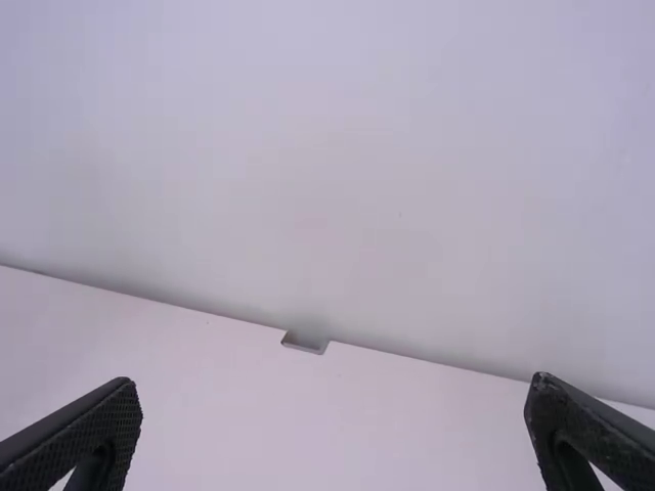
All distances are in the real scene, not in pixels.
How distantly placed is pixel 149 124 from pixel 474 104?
16.04 inches

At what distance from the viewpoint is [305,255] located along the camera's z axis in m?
0.544

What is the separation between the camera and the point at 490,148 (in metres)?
0.408

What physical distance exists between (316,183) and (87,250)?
0.460m

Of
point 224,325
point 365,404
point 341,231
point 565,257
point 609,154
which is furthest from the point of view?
point 224,325

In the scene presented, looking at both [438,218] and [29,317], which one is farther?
[29,317]

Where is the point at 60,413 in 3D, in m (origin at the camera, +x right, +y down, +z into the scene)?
(-0.049, 0.030, 0.073)

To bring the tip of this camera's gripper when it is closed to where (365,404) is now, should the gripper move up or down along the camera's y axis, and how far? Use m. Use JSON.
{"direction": "down", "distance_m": 0.146}

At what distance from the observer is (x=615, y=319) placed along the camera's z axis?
443 mm

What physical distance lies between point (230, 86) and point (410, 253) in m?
0.293

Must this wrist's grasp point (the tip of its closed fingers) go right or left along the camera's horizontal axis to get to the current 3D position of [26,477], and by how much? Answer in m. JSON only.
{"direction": "left", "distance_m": 0.048}

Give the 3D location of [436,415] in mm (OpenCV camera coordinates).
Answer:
(122, 188, 454)

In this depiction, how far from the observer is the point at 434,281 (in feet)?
1.629

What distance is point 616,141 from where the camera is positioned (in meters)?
0.369

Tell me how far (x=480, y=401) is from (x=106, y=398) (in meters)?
0.471

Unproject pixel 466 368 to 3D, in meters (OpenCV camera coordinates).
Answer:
(0.185, 0.160, 0.538)

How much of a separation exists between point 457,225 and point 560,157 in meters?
0.121

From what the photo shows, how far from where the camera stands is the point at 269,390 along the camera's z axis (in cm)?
49.2

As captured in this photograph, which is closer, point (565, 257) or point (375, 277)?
point (565, 257)

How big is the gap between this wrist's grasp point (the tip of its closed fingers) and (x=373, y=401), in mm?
409

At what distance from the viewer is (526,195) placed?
1.365 feet

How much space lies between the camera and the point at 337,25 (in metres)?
0.405

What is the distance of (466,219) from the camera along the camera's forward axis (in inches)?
17.64

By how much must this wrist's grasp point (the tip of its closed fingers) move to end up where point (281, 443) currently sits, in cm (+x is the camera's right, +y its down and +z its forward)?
(-5.1, 17.3, 33.4)

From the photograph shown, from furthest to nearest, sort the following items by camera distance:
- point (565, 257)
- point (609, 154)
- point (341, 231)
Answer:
point (341, 231) → point (565, 257) → point (609, 154)

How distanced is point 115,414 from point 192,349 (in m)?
0.504

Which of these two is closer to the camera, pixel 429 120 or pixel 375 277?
pixel 429 120
